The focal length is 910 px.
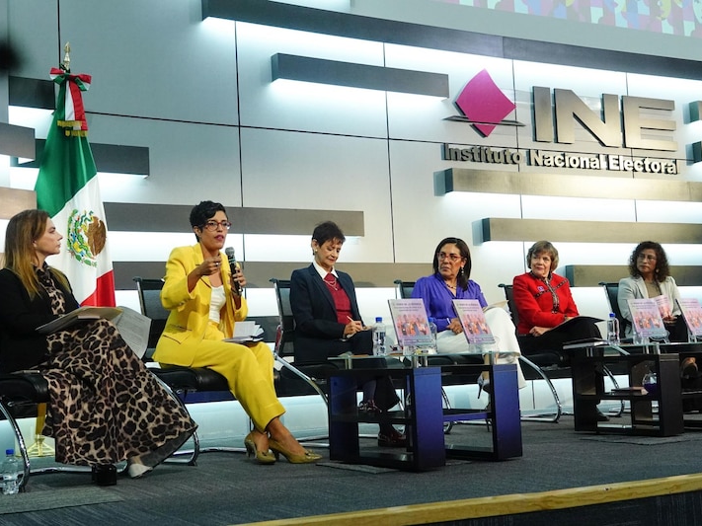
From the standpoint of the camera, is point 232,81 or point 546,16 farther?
point 546,16

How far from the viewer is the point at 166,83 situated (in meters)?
5.74

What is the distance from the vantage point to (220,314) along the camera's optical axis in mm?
4453

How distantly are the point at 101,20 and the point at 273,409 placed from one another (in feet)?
9.59

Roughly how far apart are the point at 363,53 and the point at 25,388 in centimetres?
389

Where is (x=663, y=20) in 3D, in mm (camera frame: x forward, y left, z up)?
(7930, -2712, 2105)

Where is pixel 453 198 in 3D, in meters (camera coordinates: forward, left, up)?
(6.70, -0.75, 0.47)

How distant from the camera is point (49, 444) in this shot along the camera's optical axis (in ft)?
16.1

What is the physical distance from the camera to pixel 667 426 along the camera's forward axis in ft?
14.8

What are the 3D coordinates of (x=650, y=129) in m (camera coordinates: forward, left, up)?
(7.59, -2.48, 1.11)

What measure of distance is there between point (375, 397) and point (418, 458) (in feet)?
3.57

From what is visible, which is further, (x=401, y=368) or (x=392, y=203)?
(x=392, y=203)

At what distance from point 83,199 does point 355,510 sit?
293 cm

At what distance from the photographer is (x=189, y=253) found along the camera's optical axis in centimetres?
436

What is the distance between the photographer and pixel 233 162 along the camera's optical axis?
5.89 meters

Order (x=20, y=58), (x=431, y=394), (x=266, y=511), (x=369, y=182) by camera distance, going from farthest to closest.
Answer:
(x=369, y=182) → (x=20, y=58) → (x=431, y=394) → (x=266, y=511)

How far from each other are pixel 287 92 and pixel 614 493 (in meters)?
4.14

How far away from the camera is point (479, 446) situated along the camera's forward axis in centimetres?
436

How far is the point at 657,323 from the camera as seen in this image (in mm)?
4807

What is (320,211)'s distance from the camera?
610 cm

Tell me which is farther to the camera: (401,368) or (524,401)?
(524,401)

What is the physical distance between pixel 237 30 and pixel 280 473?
3387mm

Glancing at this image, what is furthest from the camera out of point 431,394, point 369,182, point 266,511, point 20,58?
point 369,182
